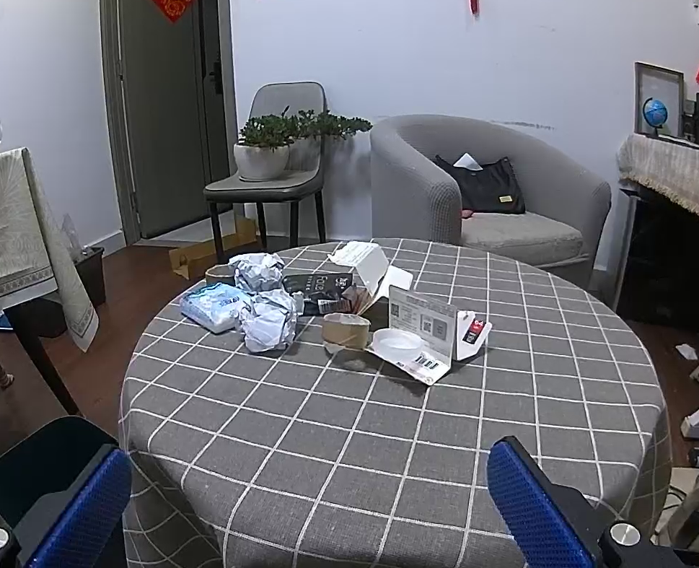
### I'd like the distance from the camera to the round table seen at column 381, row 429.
27.6 centimeters

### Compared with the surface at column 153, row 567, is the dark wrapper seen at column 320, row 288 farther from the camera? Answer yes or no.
Yes

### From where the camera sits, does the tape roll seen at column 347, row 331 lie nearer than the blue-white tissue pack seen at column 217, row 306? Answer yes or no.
Yes

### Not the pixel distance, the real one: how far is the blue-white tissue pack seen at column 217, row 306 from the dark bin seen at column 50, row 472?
51.9 centimeters

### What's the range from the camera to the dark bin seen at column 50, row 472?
58.3 centimeters

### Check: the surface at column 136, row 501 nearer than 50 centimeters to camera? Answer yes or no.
Yes

